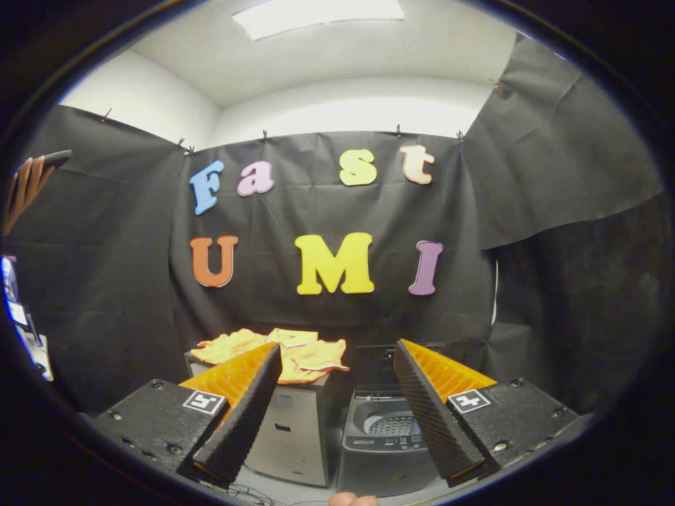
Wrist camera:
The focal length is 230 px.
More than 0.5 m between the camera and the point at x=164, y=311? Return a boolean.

true

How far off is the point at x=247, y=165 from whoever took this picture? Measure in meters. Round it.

Depth: 1.15 m.

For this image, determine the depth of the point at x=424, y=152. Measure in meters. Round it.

Looks like 1.08 m.

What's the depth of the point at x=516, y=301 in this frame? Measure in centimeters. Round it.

It's 73 cm away.

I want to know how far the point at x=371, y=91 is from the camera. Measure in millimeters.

It's about 1315 mm away.

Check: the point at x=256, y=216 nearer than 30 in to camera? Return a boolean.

false

